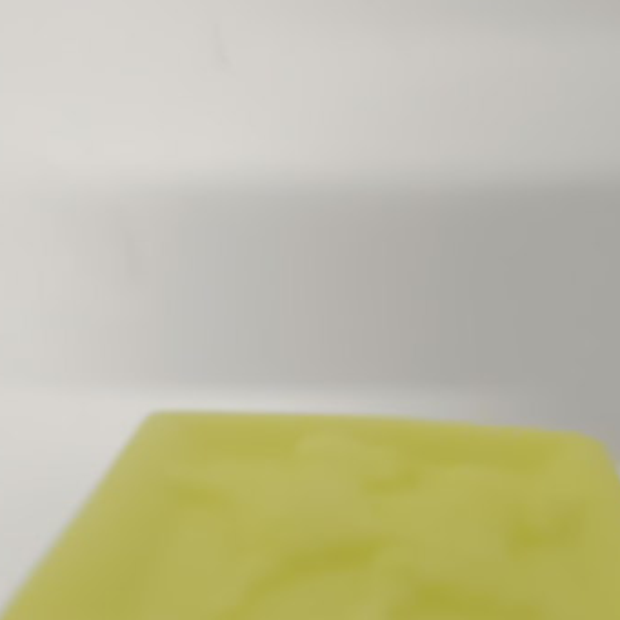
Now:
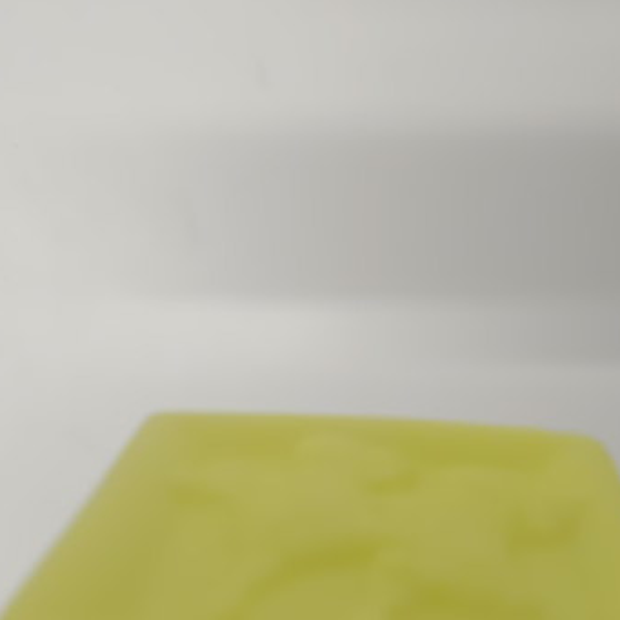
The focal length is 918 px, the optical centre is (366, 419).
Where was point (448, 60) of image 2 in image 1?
[476, 31]
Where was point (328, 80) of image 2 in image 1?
[313, 59]
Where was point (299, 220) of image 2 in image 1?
[276, 247]
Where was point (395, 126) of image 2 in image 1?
[404, 120]
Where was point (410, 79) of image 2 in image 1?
[424, 56]
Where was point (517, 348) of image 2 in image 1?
[564, 412]
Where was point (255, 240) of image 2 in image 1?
[218, 273]
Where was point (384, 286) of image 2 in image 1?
[390, 332]
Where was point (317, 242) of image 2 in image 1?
[300, 275]
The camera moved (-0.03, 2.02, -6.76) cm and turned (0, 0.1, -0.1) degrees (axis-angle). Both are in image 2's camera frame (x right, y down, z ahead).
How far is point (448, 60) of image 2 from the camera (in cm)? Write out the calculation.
In image 1: (476, 31)
Lens distortion: small
Without the rotation = (476, 31) rotated by (0, -0.1, 0.1) degrees = (475, 31)
Shift in y = 31 - 60 = -29 px
Pixels from centre = 31 - 419 = -388 px
Depth = (focal length · move down - pixels from centre · move ahead) / shift = (918 · 2.02 - (-388) · (-6.76)) / (-29) = (1854.36 - 2622.88) / (-29) = -768.52 / (-29) = 26.5 cm
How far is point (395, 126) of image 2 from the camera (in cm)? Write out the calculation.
In image 1: (404, 120)
Lens distortion: small
Without the rotation = (404, 120) rotated by (0, -0.1, 0.1) degrees = (403, 120)
Shift in x = 403 - 395 = 8 px, too small to triangulate
Estimated depth ≈ 26.3 cm
